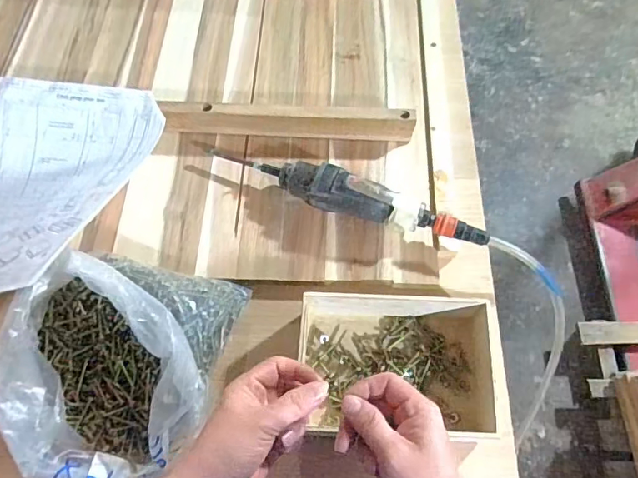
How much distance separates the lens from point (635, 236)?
1368 mm

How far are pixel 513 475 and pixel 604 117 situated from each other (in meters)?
1.561

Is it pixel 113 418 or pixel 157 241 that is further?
pixel 157 241

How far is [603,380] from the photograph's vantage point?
117.1 cm

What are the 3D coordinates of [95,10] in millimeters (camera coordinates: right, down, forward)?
(-333, -342, 734)

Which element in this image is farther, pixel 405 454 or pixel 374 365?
pixel 374 365

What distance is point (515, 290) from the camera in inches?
53.59

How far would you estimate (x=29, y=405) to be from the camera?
42.4 cm

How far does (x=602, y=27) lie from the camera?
1816 mm

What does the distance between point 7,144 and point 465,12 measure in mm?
1780

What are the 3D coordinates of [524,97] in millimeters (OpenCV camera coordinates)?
(739, -507, 1689)

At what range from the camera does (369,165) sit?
0.615m

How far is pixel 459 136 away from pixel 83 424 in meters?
0.546

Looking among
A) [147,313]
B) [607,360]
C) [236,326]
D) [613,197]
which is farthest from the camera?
[613,197]

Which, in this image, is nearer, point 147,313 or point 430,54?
point 147,313

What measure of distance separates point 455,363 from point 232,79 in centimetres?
47.5

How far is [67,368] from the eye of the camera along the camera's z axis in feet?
1.561

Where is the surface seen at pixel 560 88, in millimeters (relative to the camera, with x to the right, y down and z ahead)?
(878, -546, 1703)

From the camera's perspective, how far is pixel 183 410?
1.406ft

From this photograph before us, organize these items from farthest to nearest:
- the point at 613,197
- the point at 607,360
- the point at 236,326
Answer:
1. the point at 613,197
2. the point at 607,360
3. the point at 236,326

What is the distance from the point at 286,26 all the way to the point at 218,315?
452mm

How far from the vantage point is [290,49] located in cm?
69.4

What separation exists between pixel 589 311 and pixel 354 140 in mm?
1089
